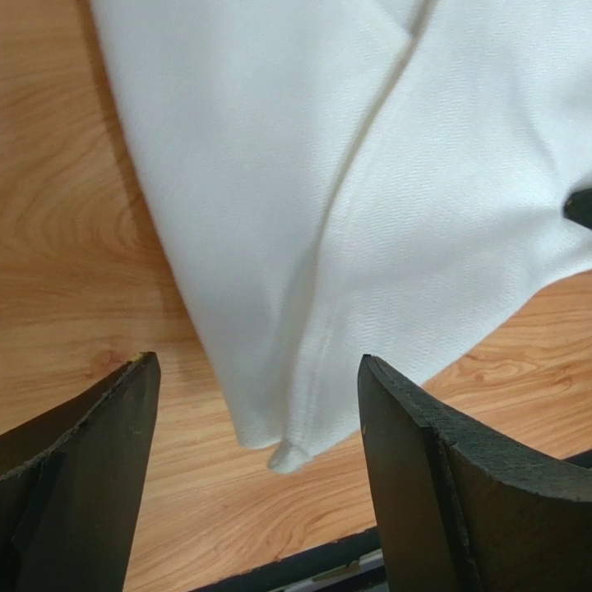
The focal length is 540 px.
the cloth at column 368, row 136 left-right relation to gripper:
right
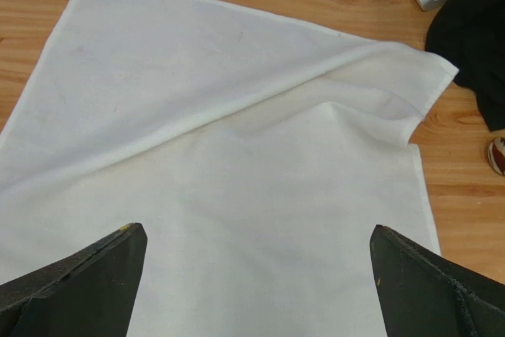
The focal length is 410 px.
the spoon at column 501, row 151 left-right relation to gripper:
right
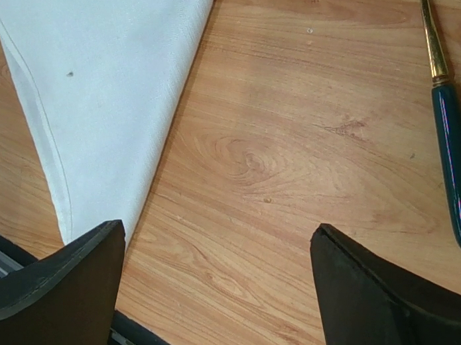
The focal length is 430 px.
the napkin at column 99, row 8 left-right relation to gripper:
left
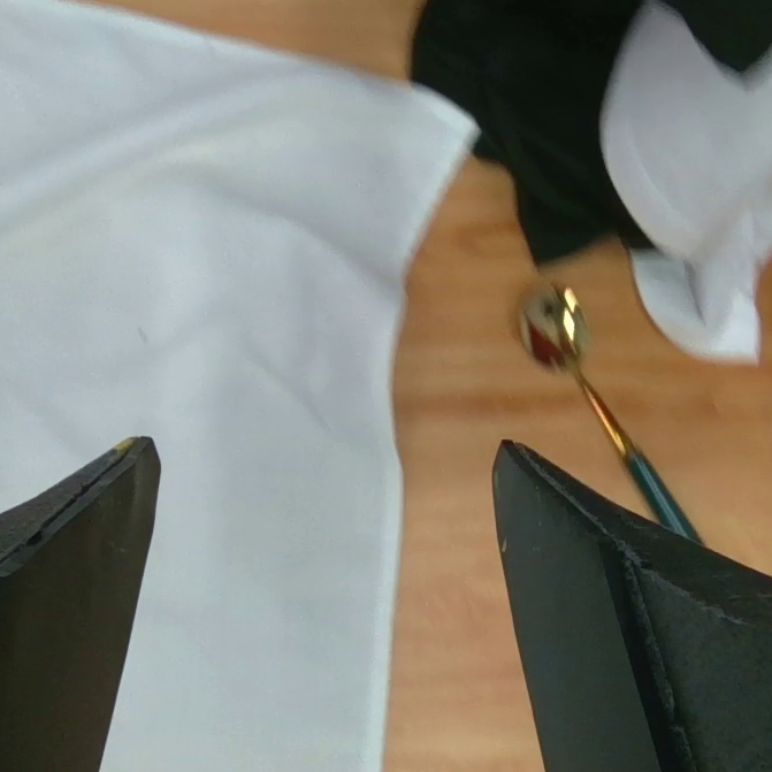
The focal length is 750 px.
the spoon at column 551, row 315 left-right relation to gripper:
right
